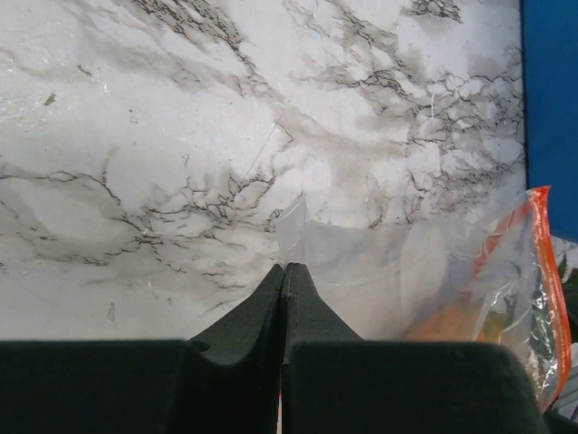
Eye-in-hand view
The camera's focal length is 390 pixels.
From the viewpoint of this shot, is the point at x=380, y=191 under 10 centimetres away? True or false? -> false
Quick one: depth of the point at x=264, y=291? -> 11.1 centimetres
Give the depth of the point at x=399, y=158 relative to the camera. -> 30.3 centimetres
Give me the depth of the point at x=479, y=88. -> 34.6 centimetres
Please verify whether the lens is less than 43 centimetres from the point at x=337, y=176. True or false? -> true
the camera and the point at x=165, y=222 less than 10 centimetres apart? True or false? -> false
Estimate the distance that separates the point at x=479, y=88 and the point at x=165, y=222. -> 29.7 centimetres
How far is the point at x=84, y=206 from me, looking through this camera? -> 18.9 centimetres
